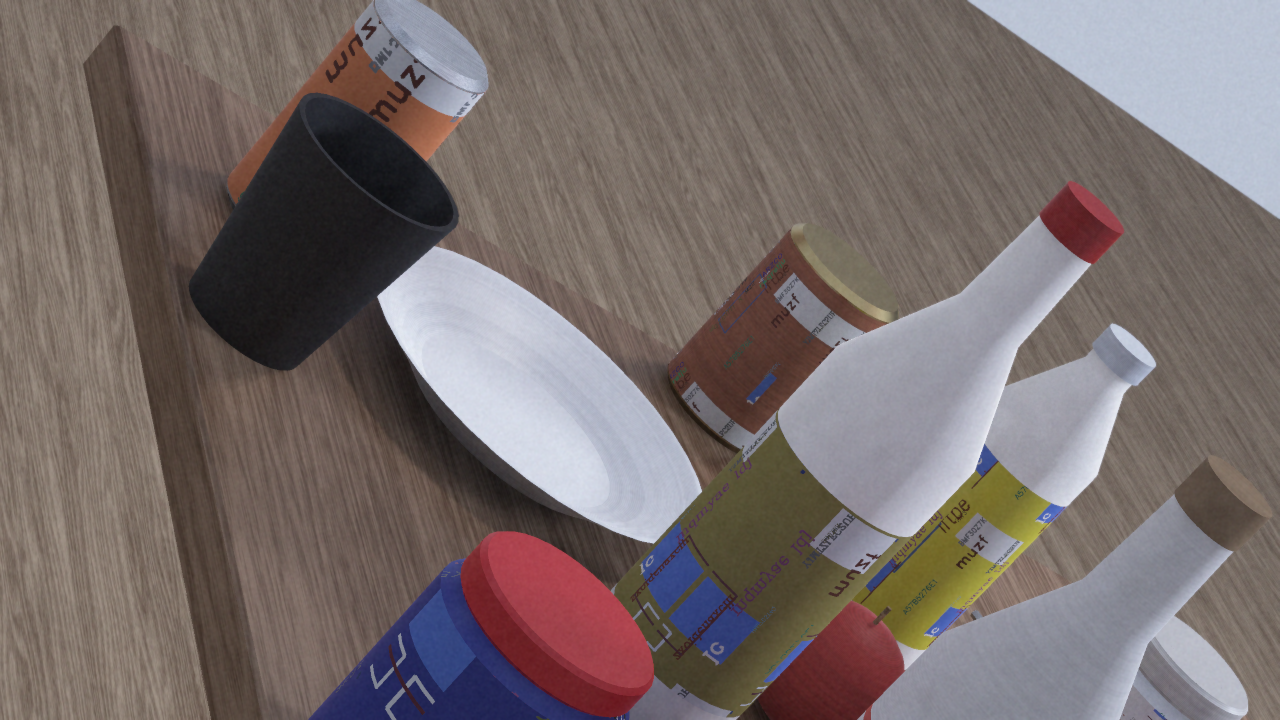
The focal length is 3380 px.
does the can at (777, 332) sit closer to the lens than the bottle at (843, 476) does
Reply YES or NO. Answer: NO
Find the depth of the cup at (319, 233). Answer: approx. 1.42 m
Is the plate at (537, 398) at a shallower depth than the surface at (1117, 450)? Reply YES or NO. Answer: YES
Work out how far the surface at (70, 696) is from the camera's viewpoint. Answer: approx. 2.53 m
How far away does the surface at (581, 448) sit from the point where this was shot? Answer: approx. 1.63 m
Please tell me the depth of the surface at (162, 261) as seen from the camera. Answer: approx. 1.48 m
